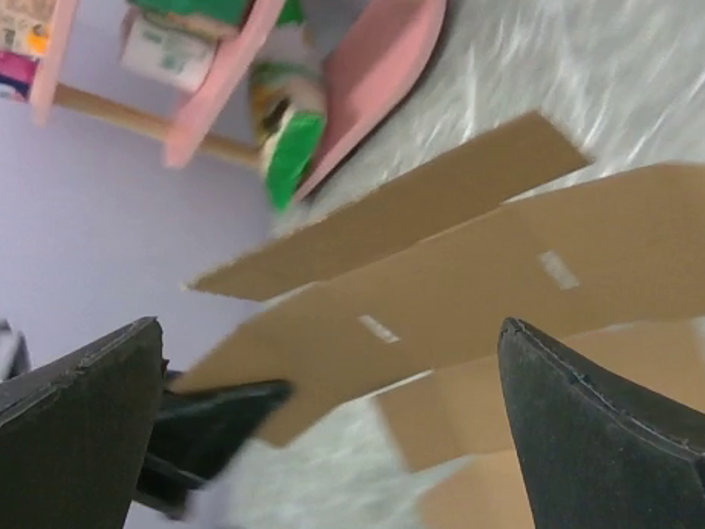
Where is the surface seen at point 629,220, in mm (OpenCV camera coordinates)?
(107, -17, 231)

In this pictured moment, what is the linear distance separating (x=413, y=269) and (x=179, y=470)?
0.645 ft

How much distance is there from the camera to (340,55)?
77.1cm

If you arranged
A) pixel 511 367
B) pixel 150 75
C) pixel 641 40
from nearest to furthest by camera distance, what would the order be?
1. pixel 511 367
2. pixel 641 40
3. pixel 150 75

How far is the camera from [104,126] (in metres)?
0.897

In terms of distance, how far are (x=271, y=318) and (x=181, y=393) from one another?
0.261 feet

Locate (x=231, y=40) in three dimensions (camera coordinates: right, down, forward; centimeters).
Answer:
(-12.7, -23.5, 62.7)

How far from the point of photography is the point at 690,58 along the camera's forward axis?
0.368 m

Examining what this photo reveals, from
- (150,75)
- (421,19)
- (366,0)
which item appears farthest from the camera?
(366,0)

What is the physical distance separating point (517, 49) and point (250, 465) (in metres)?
0.635

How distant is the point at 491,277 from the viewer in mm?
271

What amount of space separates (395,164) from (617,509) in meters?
0.590

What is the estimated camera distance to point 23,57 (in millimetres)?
686

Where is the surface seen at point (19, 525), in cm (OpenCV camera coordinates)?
(-4.8, 3.7, 8.5)

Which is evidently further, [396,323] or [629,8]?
[629,8]

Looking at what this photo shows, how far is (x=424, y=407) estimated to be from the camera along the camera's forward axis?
0.362 m

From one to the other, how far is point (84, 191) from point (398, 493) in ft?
2.042

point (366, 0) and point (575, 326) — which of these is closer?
point (575, 326)

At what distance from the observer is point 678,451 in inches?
2.81

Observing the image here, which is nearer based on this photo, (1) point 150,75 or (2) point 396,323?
(2) point 396,323

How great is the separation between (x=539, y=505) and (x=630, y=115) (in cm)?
35.0

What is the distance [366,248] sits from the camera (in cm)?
26.6

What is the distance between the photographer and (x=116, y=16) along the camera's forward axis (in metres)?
0.889
